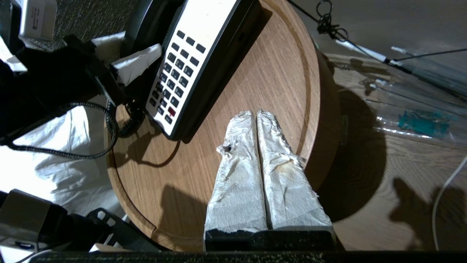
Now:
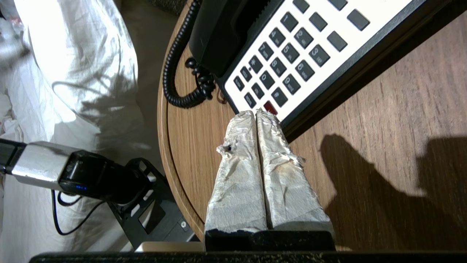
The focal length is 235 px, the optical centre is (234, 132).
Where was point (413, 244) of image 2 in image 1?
hidden
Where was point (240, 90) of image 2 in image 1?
[154, 106]
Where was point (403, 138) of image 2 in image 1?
[249, 108]
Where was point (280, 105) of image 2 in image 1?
[176, 107]
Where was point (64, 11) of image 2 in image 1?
hidden
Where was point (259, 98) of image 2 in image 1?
[165, 107]
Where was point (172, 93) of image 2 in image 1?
[114, 128]
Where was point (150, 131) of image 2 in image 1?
[106, 181]
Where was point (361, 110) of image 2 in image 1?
[227, 101]
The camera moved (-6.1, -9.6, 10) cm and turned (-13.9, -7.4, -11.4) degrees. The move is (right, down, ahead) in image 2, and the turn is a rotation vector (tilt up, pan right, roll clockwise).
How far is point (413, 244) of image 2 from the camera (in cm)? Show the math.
Match in image 1: hidden, so can't triangulate
Estimated depth ≈ 16.9 cm
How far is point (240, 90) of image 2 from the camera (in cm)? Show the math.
Match in image 1: (154, 106)
Lens distortion: small
Corrected for the turn = (154, 106) rotated by (13.9, 7.4, 11.4) degrees = (195, 35)
Parallax in y = 35 − 90 = -55 px
Pixels from centre = 35 − 132 = -97 px
Depth = (focal length × move down − pixels from centre × move ahead) / parallax = (235 × (-9.6) − (-97) × 10) / (-55) = (-2256 − (-970)) / (-55) = -1286 / (-55) = 23.4 cm
